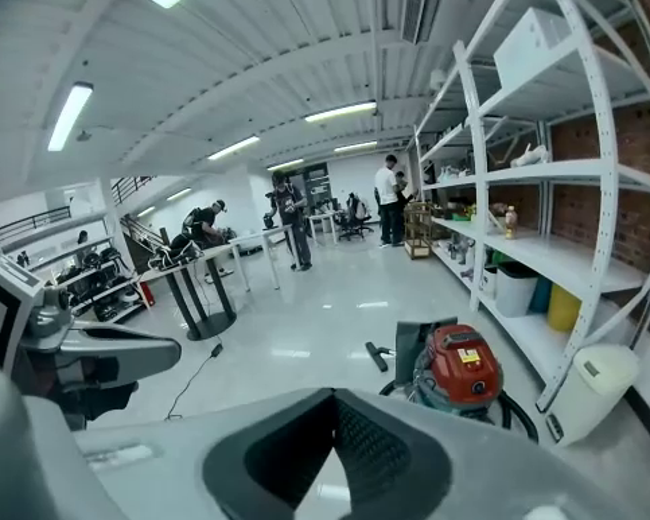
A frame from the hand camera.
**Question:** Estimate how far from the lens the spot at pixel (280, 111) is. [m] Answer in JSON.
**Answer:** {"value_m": 3.31}

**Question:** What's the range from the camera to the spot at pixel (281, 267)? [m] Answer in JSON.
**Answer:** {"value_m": 3.60}

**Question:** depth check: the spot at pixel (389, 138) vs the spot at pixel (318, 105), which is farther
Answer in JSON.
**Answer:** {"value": "spot at pixel (389, 138)"}

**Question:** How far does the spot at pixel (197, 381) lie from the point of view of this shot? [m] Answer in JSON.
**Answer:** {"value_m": 1.13}

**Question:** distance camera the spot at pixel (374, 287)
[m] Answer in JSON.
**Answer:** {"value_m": 2.12}

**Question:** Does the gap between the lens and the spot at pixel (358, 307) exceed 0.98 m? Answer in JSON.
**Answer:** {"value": true}

